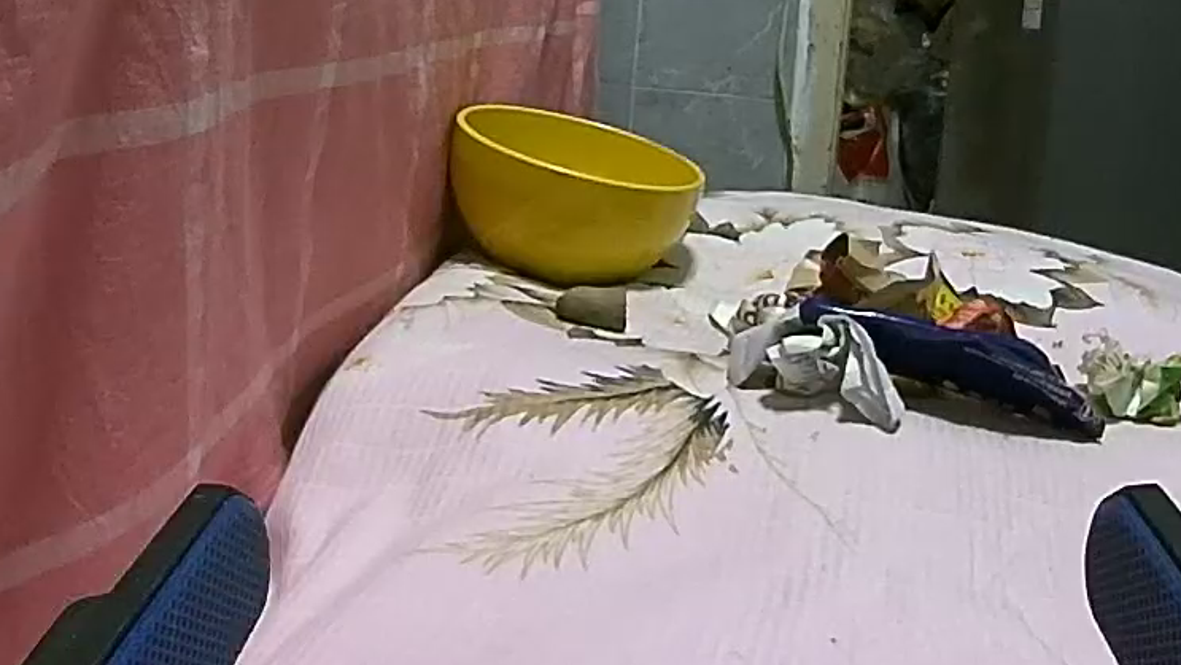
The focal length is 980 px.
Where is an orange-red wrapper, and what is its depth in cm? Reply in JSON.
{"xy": [978, 315], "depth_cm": 35.4}
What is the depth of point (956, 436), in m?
0.326
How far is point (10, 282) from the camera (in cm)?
18.1
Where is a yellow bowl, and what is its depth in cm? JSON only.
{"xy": [574, 191], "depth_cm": 46.0}
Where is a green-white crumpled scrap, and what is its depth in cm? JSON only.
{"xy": [1138, 385], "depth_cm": 35.1}
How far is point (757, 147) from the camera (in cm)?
94.8
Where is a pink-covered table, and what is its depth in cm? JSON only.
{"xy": [662, 653], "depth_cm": 21.9}
